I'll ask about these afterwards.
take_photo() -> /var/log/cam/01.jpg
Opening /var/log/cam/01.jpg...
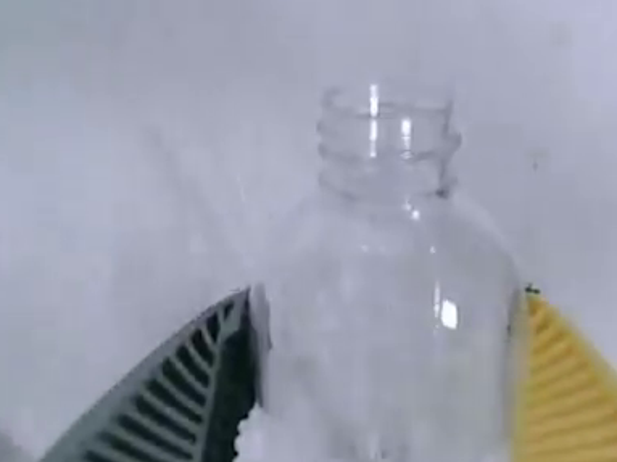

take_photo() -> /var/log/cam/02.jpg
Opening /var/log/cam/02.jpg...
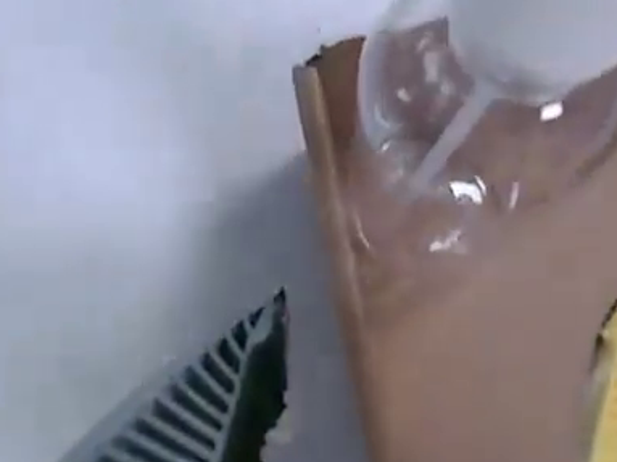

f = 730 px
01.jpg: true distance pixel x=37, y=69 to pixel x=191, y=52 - 3.7 centimeters
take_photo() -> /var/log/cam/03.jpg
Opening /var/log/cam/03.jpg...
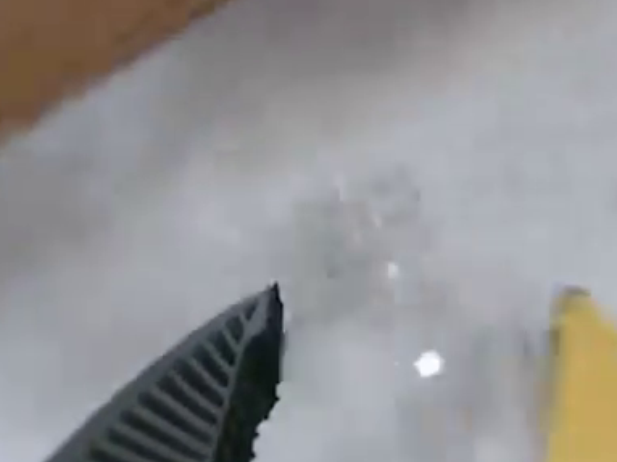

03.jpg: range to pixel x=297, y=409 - 14.8 centimeters
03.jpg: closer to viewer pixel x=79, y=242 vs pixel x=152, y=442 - pixel x=152, y=442
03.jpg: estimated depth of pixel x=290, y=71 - 11.7 centimeters
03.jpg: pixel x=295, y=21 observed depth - 11.3 centimeters
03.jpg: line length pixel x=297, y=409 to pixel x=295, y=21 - 7.7 centimeters
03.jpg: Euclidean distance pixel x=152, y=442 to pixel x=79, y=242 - 5.1 centimeters
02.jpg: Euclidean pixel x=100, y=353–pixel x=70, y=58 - 7.2 centimeters
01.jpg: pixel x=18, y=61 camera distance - 17.7 centimeters
